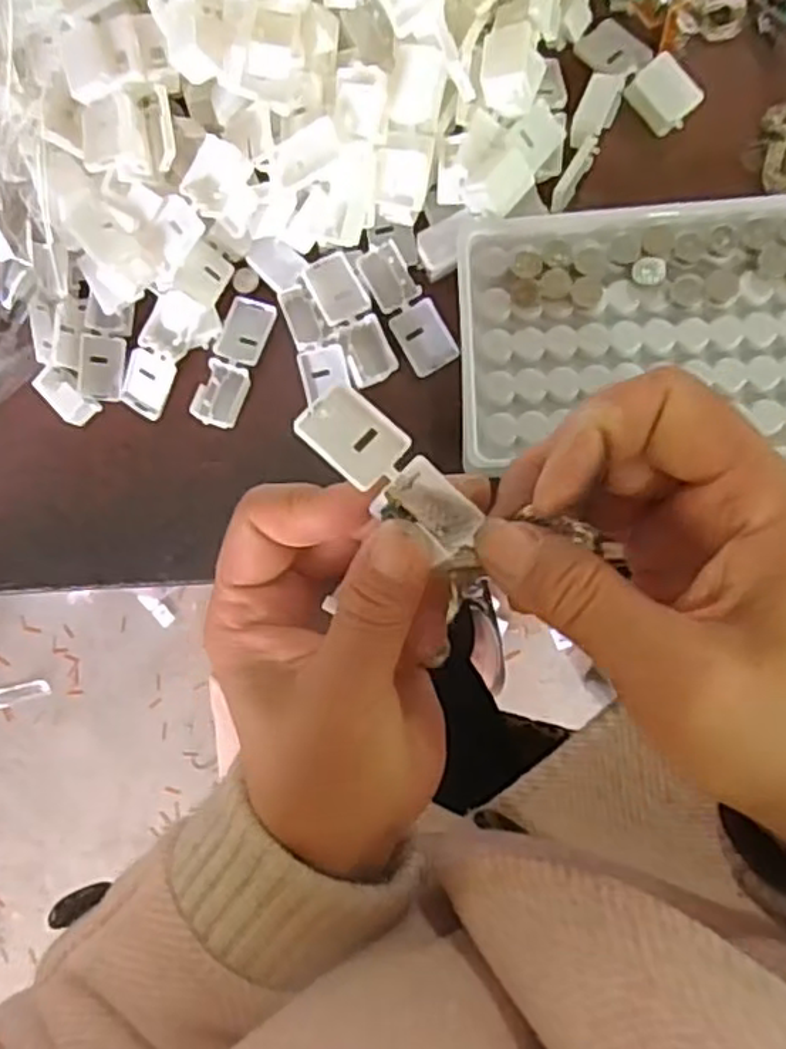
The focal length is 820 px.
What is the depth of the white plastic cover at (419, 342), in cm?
33.8
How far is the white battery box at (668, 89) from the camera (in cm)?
33.1
